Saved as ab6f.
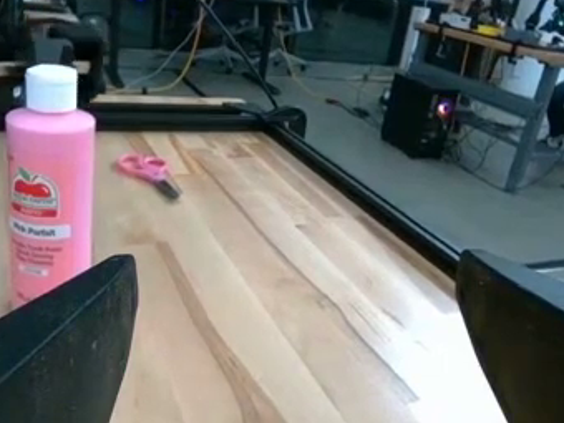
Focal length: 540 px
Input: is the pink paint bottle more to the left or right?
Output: left
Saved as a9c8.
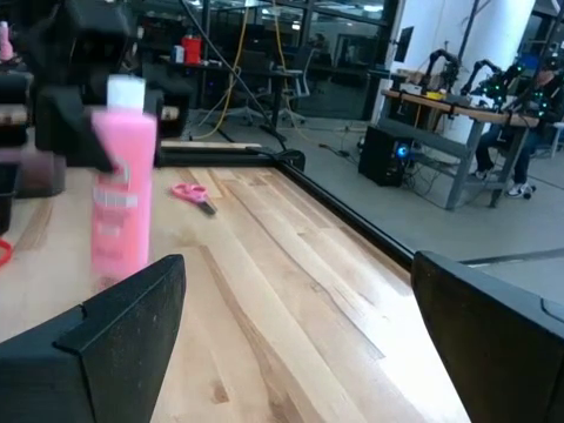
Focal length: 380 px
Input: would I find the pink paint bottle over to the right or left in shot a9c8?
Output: left
